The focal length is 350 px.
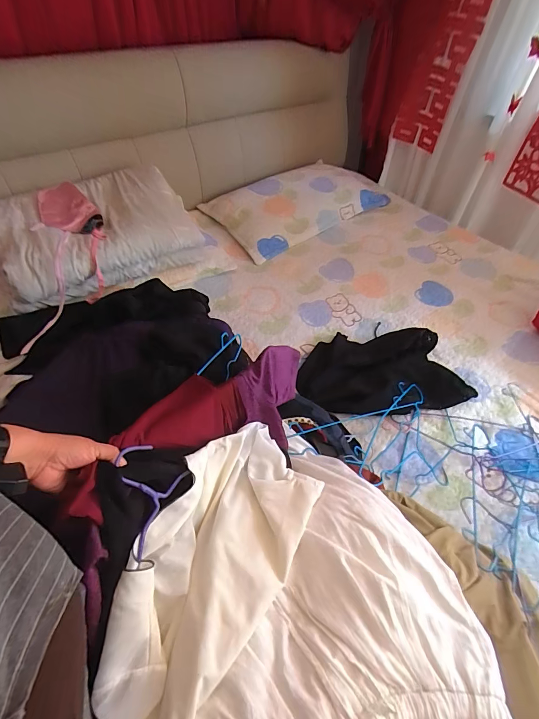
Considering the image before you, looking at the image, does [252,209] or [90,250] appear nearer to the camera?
[90,250]

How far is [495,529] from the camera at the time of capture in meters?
0.74

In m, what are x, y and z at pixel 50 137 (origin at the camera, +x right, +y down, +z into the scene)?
(-0.768, -0.775, 1.233)

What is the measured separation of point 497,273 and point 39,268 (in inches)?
61.18

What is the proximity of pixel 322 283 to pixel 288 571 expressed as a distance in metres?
0.96

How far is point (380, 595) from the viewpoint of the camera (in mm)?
515

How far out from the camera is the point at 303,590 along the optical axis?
1.782ft

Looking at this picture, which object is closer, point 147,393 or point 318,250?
point 147,393

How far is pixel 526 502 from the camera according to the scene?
2.500 feet

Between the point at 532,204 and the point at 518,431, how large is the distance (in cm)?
108.7

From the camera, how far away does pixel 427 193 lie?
1.75m

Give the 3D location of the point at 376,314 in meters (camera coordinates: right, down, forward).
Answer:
(0.359, -0.151, 1.187)

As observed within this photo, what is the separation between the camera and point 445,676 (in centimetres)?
47.1

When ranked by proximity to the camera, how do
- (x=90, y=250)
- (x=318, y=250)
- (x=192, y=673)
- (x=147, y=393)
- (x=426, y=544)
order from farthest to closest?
(x=318, y=250), (x=90, y=250), (x=147, y=393), (x=426, y=544), (x=192, y=673)

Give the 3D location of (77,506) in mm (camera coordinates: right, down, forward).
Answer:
(-241, 184, 442)

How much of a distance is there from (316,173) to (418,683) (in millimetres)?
1732

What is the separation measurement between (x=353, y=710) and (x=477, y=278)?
53.17 inches

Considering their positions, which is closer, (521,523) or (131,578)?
(131,578)

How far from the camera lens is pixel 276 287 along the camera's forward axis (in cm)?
126.8

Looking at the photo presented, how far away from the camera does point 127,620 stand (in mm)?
459

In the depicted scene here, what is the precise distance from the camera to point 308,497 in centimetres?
61.4

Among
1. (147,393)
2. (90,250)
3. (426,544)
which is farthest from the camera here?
(90,250)

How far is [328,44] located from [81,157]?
3.835 ft
